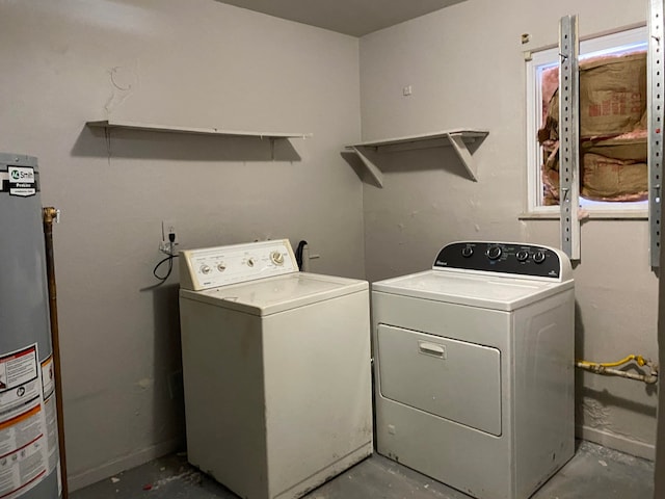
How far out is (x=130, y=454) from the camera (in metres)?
2.46

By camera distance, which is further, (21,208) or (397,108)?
(397,108)

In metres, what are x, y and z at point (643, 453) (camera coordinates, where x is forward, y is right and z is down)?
(2.35, 1.42, 0.93)

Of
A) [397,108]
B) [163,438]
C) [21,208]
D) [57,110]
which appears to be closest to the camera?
[21,208]

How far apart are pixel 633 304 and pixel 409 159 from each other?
1.45 meters

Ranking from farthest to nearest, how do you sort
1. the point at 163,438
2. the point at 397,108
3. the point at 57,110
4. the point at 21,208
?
the point at 397,108 → the point at 163,438 → the point at 57,110 → the point at 21,208

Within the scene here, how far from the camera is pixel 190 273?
2307mm

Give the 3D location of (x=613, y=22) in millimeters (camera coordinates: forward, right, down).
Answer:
(2244, 1222, -987)

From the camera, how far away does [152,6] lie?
7.92 ft

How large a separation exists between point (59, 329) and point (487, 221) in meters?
2.15

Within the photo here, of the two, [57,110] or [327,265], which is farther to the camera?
[327,265]

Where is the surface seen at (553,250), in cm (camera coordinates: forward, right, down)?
(230, 98, 0)

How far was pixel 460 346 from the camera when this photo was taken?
6.85 feet

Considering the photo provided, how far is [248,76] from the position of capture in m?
2.79

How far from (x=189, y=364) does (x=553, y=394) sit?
163cm

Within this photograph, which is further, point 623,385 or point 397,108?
point 397,108

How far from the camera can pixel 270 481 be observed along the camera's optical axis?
205cm

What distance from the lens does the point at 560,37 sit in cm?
239

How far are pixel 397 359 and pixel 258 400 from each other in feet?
2.20

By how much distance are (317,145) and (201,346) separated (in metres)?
1.46

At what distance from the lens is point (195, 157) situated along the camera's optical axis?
2.62 meters

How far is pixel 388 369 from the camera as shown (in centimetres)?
239

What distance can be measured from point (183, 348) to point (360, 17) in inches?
81.2
